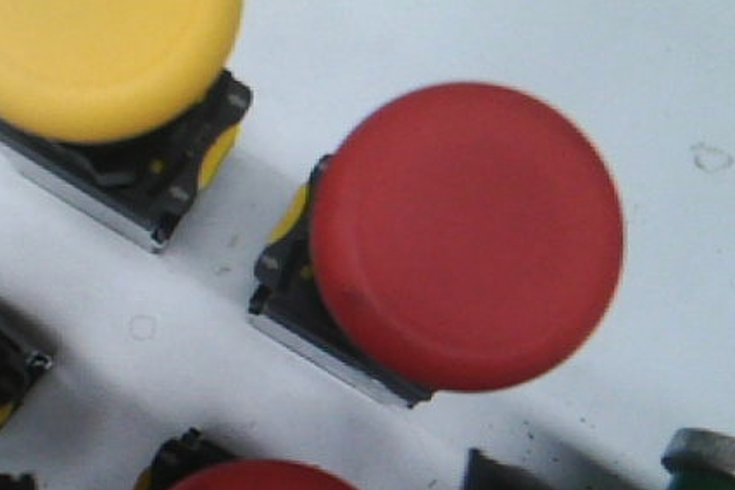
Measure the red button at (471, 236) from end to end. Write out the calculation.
True size ≈ 3.8 cm
Endpoints: (311, 236), (621, 236)
Size in pixels = 621 − 311 = 310 px
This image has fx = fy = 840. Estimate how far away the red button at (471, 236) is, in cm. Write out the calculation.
Distance = focal length × true size ÷ size in pixels = 840 × 3.8 ÷ 310 = 10.3 cm
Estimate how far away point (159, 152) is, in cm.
13.6
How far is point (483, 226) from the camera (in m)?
0.102
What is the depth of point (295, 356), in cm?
17.5
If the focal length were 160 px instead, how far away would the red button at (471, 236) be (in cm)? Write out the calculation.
Distance = focal length × true size ÷ size in pixels = 160 × 3.8 ÷ 310 = 2.0 cm
